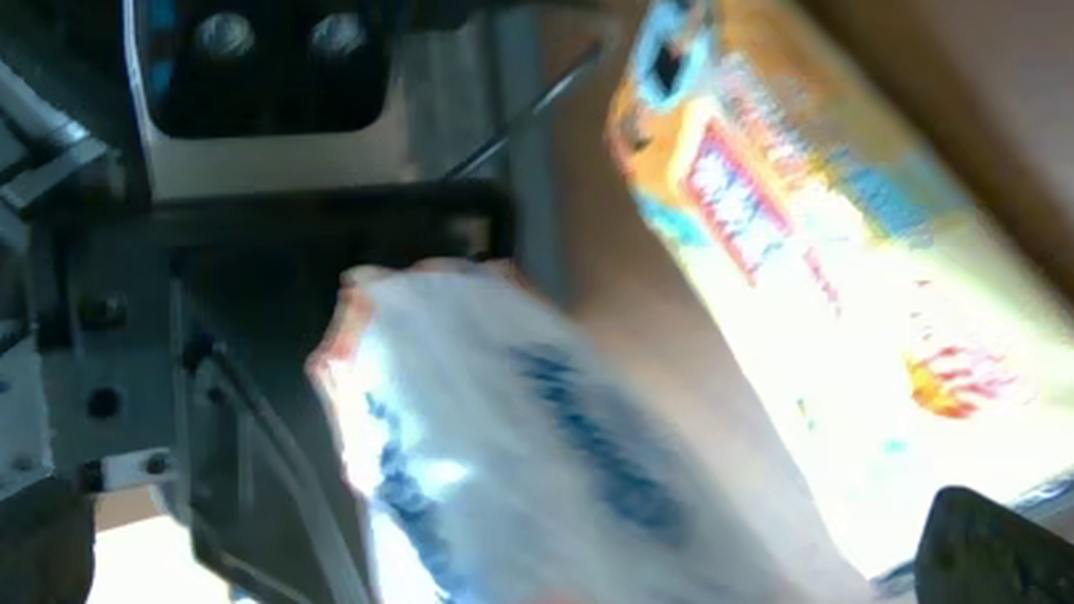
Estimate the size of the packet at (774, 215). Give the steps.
True size ≈ 20.6 cm
Opposite edges: (631, 53), (1037, 512)
Size in the image = √((1037 − 631)² + (512 − 53)²) = 613 px
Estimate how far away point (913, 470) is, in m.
0.261
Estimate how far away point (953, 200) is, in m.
0.233
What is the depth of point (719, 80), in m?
0.288
